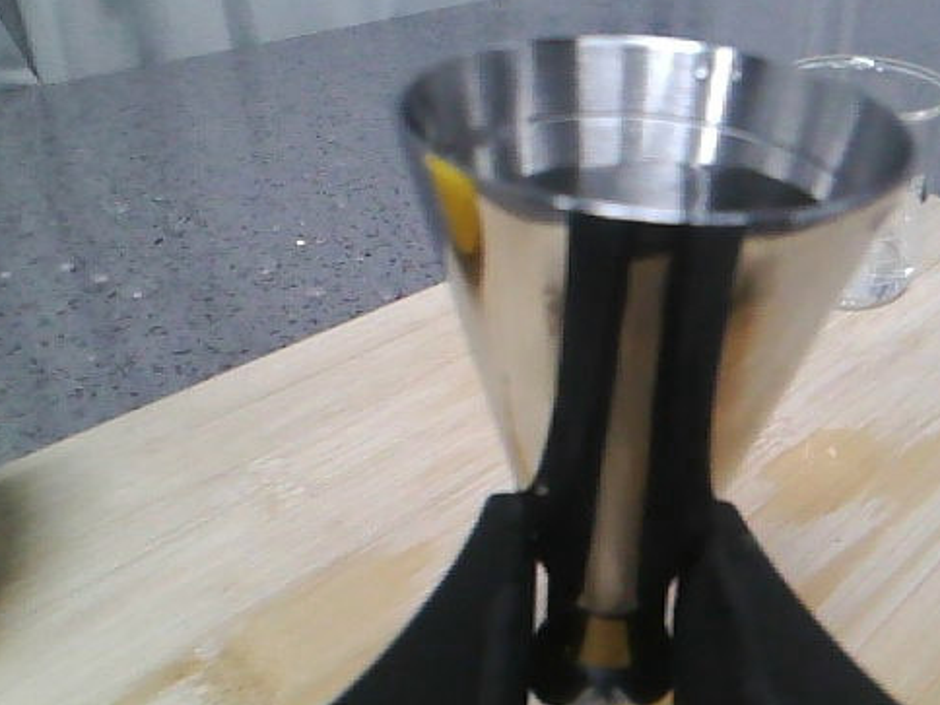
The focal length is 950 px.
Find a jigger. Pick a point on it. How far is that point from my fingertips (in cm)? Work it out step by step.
Where the fingertips would meet: at (609, 567), depth ≈ 11.6 cm
Jigger: at (721, 226), depth ≈ 6.7 cm
Ahead = object depth - fingertip depth = 6.7 - 11.6 = -4.9 cm
Right of the fingertips ≈ 0.8 cm
Down from the fingertips ≈ -3.8 cm
Straight-line distance = √(ahead² + right² + down²) = √((-4.9)² + 0.8² + (-3.8)²) = 6.3 cm
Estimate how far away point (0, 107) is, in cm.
45.8
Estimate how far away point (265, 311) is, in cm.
30.6
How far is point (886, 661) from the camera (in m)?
0.177
